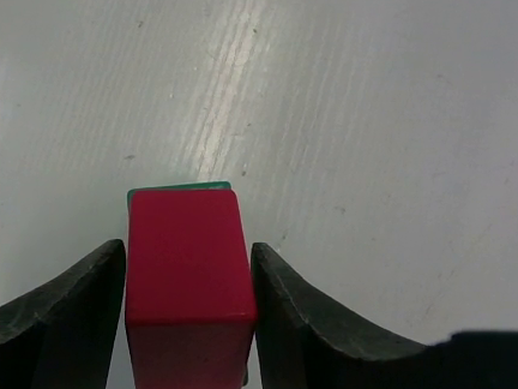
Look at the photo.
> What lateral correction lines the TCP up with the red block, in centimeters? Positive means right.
0.3
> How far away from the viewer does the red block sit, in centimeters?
10.6
